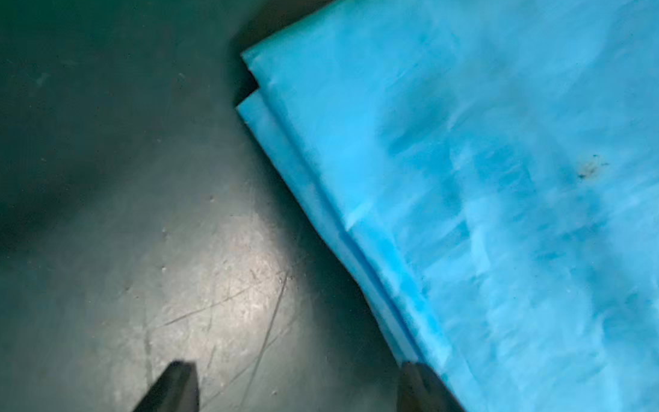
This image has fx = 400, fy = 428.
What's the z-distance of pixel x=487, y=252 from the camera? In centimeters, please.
16.7 cm
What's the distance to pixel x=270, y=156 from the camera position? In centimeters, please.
16.9 cm
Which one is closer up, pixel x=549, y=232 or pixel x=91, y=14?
pixel x=91, y=14
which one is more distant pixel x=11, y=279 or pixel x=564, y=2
pixel x=564, y=2
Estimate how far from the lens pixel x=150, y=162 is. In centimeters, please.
14.8 cm
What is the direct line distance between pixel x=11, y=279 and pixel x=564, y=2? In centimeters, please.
21.2 cm
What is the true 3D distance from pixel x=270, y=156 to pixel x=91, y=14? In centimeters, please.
8.2 cm
